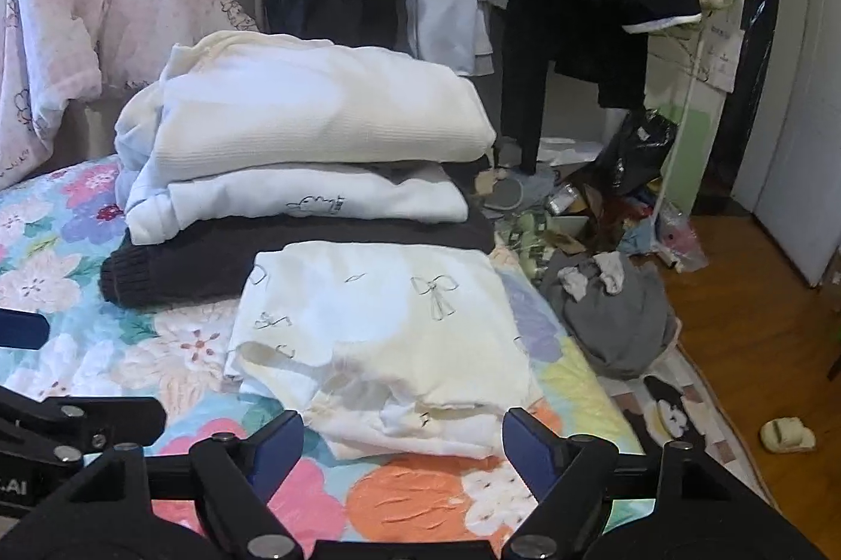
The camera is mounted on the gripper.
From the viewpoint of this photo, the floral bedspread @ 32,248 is 44.9cm away.
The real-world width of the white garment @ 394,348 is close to 18.6cm.
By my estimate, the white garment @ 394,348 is 23.4cm from the camera.
